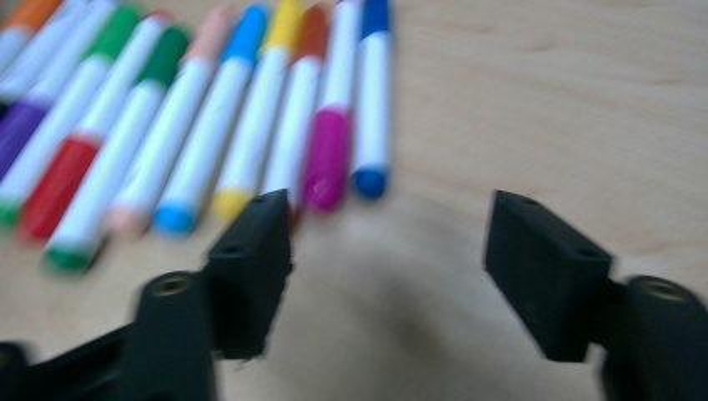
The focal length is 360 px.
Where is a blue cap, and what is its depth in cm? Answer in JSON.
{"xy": [249, 32], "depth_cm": 18.8}
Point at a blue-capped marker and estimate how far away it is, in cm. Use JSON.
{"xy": [373, 122], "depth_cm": 15.8}
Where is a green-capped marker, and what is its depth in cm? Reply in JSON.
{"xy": [74, 243], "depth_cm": 13.3}
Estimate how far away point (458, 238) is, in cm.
14.7
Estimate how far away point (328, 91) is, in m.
0.167
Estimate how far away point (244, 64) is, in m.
0.179
